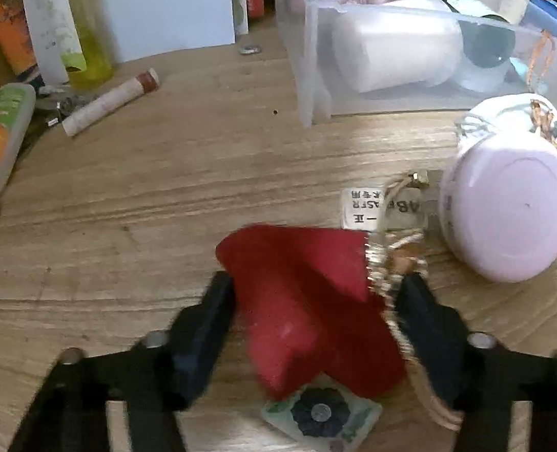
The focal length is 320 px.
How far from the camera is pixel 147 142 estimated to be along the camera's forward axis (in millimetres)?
181

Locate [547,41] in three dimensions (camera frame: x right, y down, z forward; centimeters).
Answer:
(17.4, -12.0, 12.2)

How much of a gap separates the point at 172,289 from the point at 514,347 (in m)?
0.15

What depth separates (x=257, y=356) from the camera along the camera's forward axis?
10.4 cm

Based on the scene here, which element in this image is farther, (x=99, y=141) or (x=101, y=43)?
(x=101, y=43)

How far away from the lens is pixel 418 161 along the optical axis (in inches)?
6.33

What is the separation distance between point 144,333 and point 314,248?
8.0 centimetres

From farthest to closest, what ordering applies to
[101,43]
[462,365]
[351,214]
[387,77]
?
[101,43]
[387,77]
[351,214]
[462,365]

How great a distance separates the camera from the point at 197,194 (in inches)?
6.18

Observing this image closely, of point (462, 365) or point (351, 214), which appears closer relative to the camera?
point (462, 365)

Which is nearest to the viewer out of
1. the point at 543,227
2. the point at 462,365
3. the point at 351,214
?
the point at 462,365

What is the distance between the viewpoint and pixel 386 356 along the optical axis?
3.96 inches

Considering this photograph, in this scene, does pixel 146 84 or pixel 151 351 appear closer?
pixel 151 351

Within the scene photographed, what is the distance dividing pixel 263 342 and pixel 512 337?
0.11 m

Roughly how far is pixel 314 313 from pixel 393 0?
0.18 m

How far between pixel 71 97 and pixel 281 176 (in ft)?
0.67

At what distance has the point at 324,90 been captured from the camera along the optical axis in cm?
16.0

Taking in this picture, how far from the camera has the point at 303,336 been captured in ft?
0.32

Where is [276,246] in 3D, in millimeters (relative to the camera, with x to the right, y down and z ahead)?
(-1, 8, 116)

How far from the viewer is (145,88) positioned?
0.21 metres

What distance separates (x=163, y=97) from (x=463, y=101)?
21.6 centimetres

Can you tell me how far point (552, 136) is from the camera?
107mm

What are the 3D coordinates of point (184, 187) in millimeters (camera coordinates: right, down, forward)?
(-50, -20, 160)
